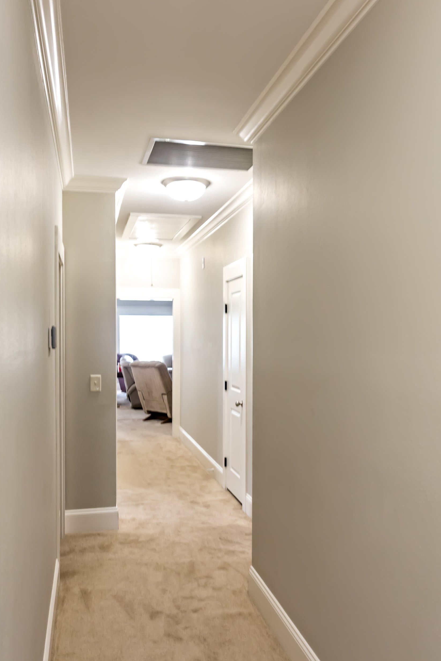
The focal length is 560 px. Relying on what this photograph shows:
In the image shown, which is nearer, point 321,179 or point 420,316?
point 420,316

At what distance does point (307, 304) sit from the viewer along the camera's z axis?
2276mm

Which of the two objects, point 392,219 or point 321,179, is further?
point 321,179

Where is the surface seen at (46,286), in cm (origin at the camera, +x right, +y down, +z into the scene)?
(-72, -18, 231)

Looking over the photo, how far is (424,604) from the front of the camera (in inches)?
57.7

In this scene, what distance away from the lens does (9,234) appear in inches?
48.8

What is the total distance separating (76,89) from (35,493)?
1744 millimetres

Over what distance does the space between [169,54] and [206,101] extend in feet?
1.45

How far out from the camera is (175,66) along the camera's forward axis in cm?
234

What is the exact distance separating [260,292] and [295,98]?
927 millimetres

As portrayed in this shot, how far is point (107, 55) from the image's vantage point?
2.23 metres

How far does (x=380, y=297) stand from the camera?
67.4 inches

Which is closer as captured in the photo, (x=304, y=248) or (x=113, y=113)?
(x=304, y=248)

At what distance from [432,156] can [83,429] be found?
3.24m

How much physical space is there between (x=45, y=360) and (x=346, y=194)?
1356 mm

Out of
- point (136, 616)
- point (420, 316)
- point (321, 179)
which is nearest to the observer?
point (420, 316)

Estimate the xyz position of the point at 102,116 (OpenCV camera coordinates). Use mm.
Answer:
(-586, -1067, 2815)

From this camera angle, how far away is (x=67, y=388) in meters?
4.02

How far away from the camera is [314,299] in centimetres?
221

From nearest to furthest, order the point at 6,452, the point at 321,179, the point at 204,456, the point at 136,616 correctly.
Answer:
the point at 6,452 < the point at 321,179 < the point at 136,616 < the point at 204,456

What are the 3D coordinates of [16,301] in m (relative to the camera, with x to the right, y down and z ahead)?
(-0.49, -0.07, 1.36)

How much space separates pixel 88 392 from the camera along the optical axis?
407 cm

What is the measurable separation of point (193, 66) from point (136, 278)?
5.15m
